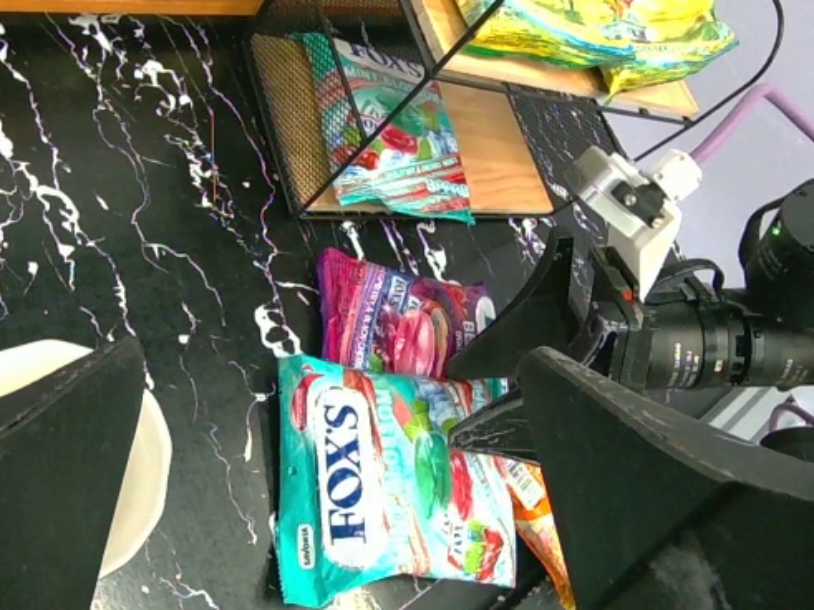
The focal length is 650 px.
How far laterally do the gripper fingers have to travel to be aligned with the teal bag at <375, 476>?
right by 1.9 cm
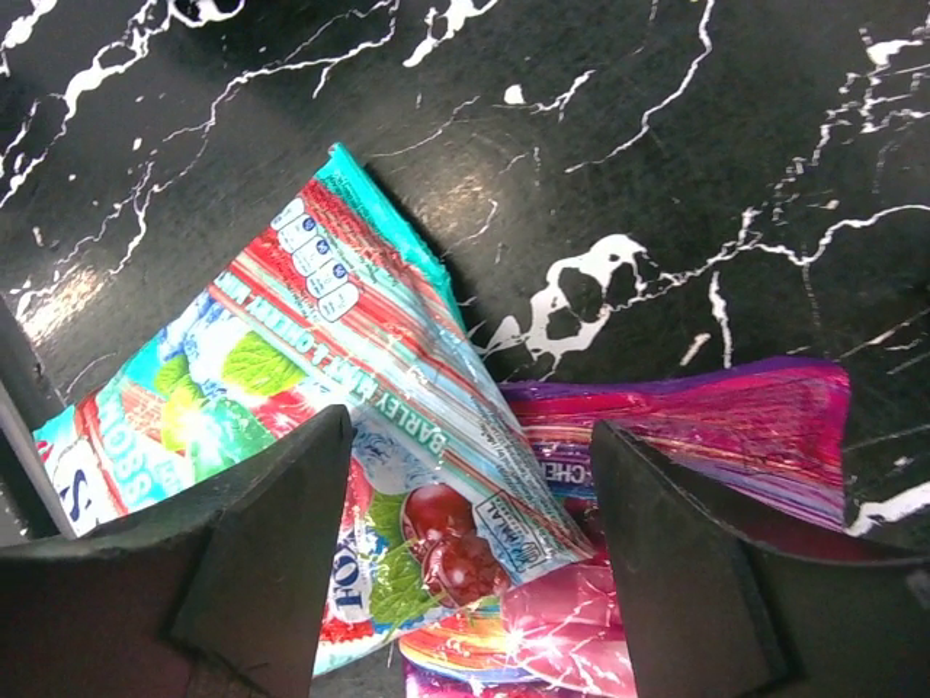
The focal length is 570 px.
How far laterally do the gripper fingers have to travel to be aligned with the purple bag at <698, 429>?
right by 5.8 cm
